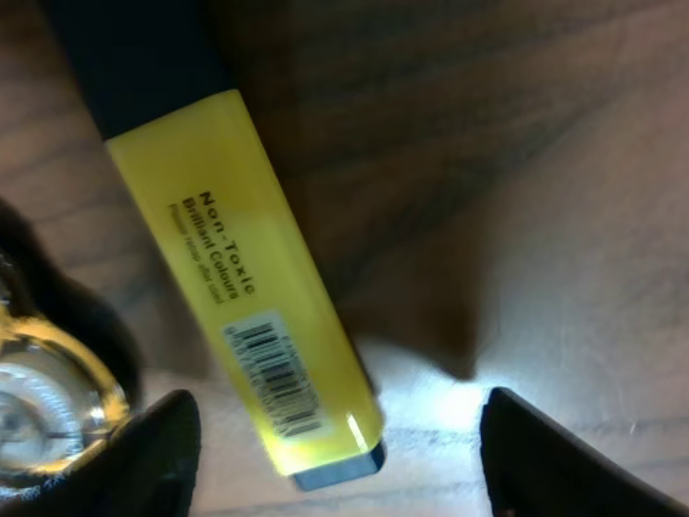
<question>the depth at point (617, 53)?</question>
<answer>8.5 cm</answer>
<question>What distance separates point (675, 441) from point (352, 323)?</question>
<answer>8.2 cm</answer>
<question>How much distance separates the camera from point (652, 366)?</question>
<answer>10.4 cm</answer>
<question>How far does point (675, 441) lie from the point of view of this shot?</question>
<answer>11.0 cm</answer>
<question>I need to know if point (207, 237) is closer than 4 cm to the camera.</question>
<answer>No</answer>
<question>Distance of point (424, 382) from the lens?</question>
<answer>10.7 cm</answer>
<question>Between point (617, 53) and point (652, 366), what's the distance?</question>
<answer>6.7 cm</answer>
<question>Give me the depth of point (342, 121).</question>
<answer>9.0 cm</answer>
